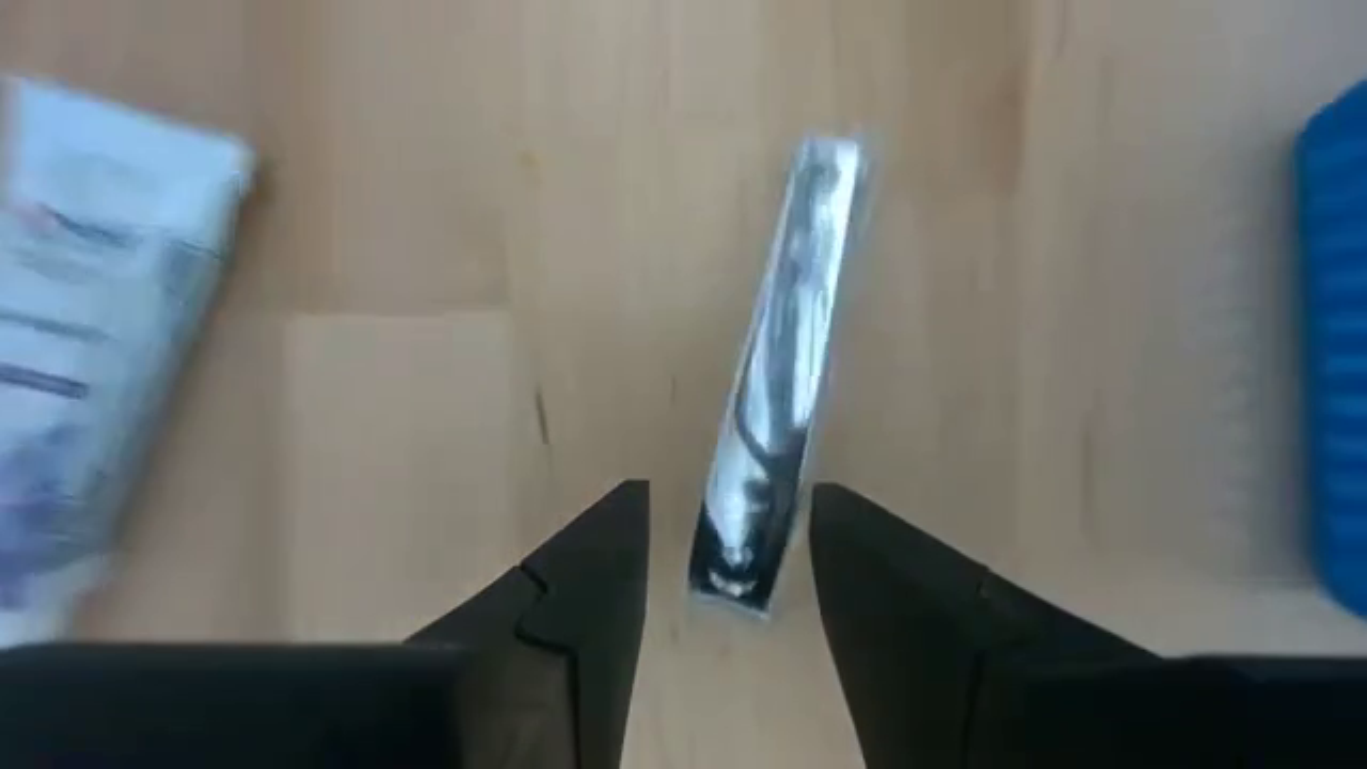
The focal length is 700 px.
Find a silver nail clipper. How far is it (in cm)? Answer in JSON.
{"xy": [757, 481], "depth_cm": 11.2}
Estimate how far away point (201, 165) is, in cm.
11.4
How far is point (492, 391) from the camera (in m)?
0.123
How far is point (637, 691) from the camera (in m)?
0.125
